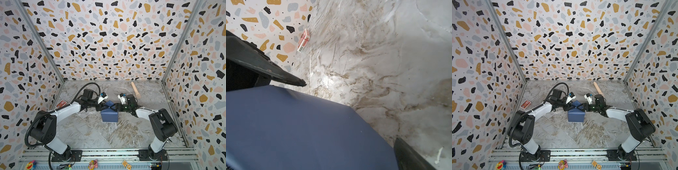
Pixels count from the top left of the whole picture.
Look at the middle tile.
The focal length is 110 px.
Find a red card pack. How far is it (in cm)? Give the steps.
Location: (303, 40)
Opposite edges: (298, 51), (308, 31)
Size in the image = √((308 - 298)² + (51 - 31)²) = 22 px
Real size ≈ 10.0 cm
Depth = focal length · real size / size in the image = 110 · 10.0 / 22 = 50.0 cm
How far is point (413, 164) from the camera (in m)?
0.070
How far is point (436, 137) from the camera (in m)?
0.123
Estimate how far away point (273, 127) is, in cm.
7.0
